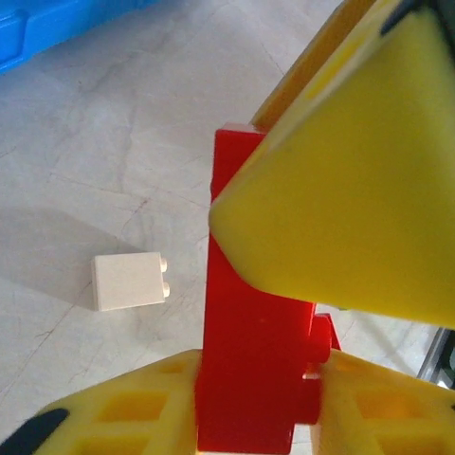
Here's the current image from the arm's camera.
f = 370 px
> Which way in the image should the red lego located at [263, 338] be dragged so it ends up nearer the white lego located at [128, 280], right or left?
left
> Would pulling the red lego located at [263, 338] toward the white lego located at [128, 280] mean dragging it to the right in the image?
no
